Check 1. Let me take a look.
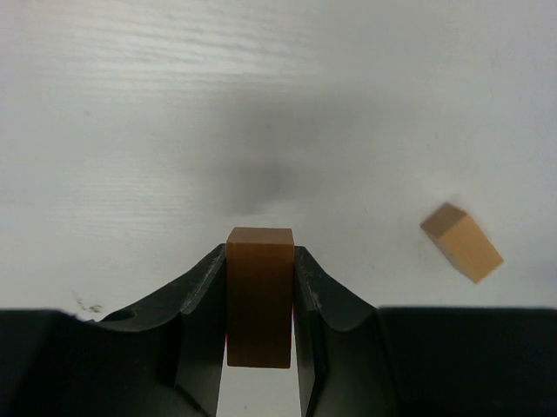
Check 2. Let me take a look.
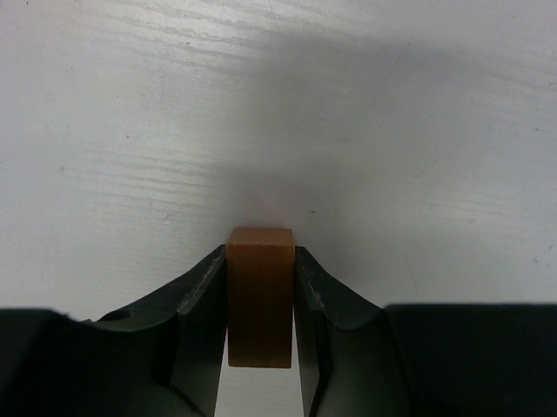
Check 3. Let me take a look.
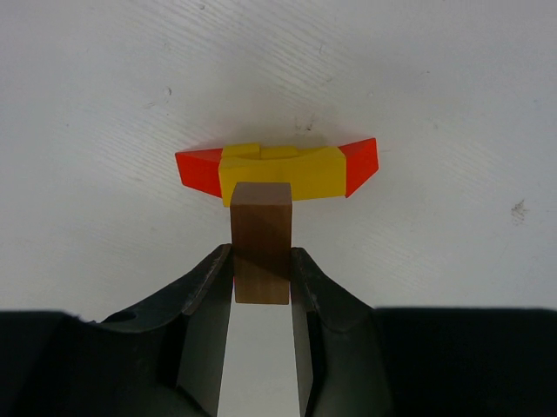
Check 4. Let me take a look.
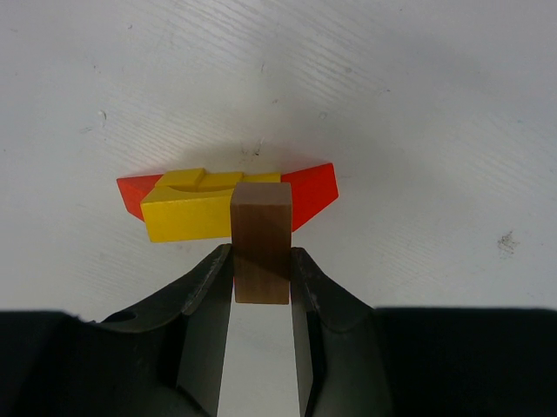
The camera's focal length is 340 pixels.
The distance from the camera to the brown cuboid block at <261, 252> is 14.5 centimeters.
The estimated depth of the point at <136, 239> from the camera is 24.5 centimeters.
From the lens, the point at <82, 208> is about 23.4 centimeters away.
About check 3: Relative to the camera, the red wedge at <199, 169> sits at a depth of 23.4 centimeters.
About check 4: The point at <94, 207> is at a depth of 23.4 centimeters.
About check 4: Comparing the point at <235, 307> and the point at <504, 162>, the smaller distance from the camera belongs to the point at <504, 162>.
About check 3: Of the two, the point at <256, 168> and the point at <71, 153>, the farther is the point at <71, 153>.
